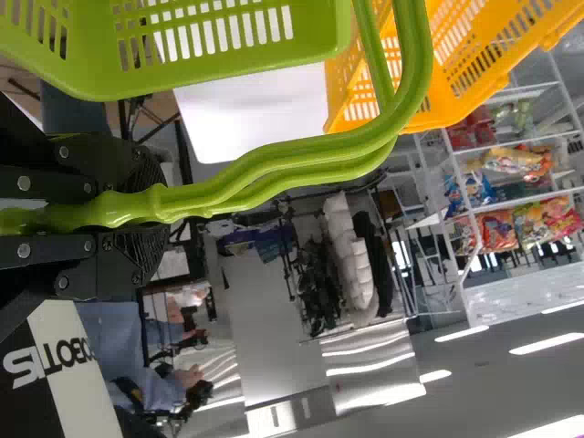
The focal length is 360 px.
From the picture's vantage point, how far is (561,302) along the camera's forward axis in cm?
177.4

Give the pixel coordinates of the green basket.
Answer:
(219, 55)

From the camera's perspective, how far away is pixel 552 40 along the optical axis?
17.29 inches

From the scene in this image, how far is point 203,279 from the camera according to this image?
1829 mm

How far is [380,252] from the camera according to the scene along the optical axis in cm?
360.4

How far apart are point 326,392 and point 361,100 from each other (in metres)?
3.786

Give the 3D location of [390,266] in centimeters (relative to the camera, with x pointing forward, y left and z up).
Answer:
(362.0, -99.7, -52.0)

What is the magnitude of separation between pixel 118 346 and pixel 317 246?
2.447m

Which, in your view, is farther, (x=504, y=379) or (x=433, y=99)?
(x=504, y=379)

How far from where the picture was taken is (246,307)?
5115 millimetres

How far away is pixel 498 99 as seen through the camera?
5.899 ft

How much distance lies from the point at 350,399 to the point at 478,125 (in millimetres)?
3116

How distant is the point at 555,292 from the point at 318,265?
1950 millimetres

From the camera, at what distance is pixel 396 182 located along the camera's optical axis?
4.130 metres

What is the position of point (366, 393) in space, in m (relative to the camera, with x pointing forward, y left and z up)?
(3.797, -0.800, -1.902)

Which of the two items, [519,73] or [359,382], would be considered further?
[359,382]

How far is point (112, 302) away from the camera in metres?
1.098

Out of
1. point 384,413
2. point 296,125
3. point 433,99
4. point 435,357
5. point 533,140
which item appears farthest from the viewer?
point 435,357
